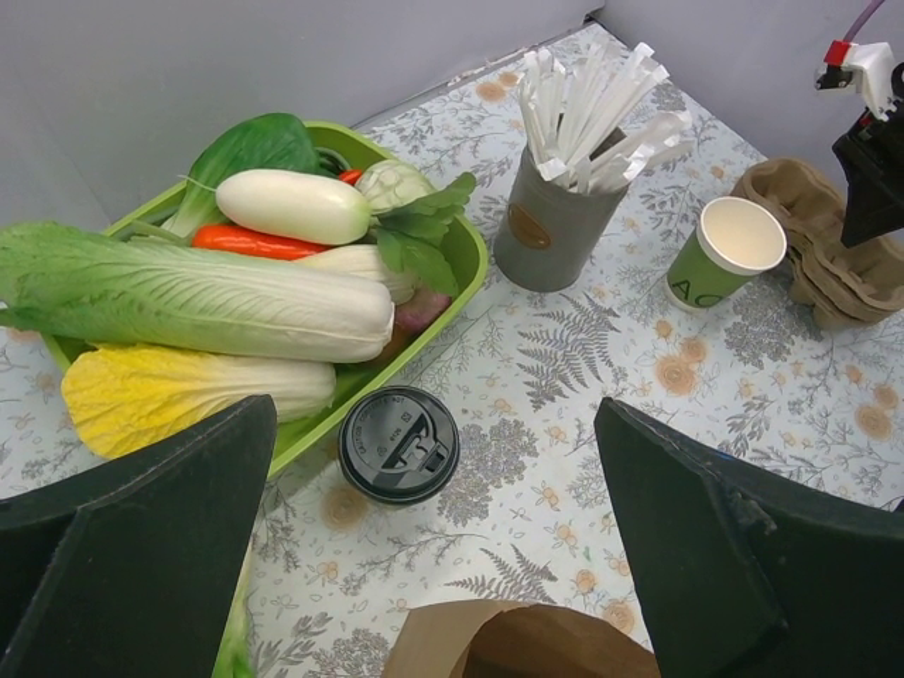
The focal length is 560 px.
- Which side of centre, right or left, is the only one the lidless green cup at pixel (736, 243) is absent from?
- left
- To retreat from the lidless green cup at pixel (736, 243), should a gripper at the image's centre head left or right in the picture?
- left
